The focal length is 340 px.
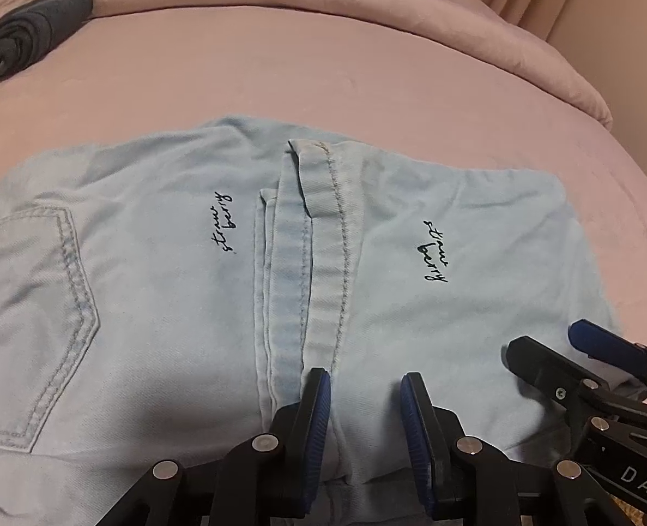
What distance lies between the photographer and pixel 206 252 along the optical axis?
133mm

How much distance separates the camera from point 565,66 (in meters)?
0.558

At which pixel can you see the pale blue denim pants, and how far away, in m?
[158,304], 0.115 m

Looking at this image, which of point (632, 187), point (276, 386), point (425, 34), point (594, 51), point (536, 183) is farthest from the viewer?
point (594, 51)

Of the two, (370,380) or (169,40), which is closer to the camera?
(370,380)

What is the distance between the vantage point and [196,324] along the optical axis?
11.5 cm

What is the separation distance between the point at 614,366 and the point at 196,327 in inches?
8.31

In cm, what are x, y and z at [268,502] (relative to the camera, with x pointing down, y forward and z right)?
(5.2, 6.0, -1.4)

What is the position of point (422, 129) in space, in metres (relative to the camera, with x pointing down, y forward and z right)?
(-0.116, 0.263, 0.081)

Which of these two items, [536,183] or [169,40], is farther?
[169,40]

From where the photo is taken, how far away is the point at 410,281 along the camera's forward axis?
0.140 m

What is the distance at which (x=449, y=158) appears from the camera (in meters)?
0.244

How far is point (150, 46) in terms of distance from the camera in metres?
0.304

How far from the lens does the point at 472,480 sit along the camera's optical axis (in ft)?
0.192

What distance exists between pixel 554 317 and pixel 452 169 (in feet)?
0.346

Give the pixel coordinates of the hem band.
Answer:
[330, 249]

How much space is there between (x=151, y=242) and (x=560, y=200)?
0.823 feet

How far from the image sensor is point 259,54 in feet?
1.008

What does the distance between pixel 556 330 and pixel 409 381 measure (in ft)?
0.351
